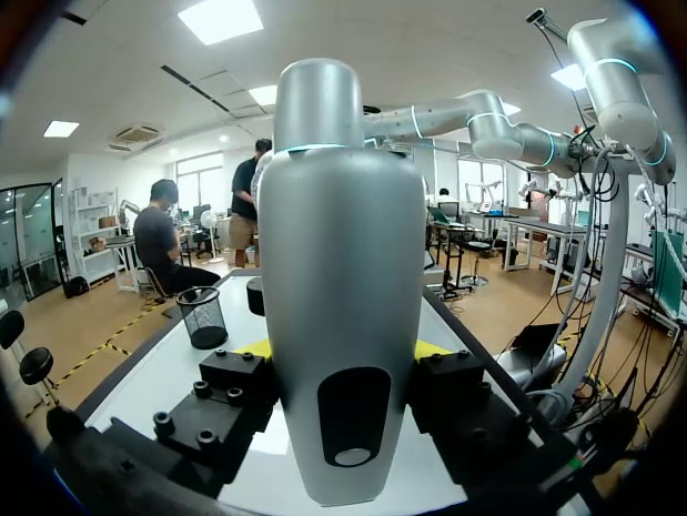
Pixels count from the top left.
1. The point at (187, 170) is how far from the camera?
4.934 metres
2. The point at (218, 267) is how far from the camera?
3.608 metres
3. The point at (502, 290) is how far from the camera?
2.286 metres
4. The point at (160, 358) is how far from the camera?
0.301 metres
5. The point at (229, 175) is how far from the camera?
5.028 metres
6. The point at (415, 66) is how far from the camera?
1.968 metres
